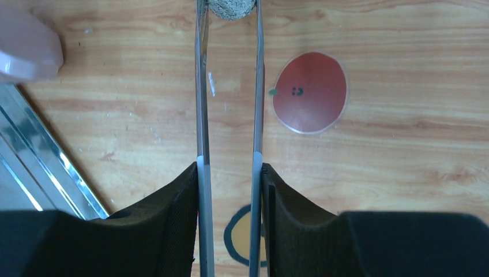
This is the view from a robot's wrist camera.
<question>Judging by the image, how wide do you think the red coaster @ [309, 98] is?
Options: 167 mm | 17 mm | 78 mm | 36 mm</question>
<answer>78 mm</answer>
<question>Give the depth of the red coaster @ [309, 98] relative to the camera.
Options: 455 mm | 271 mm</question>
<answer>271 mm</answer>
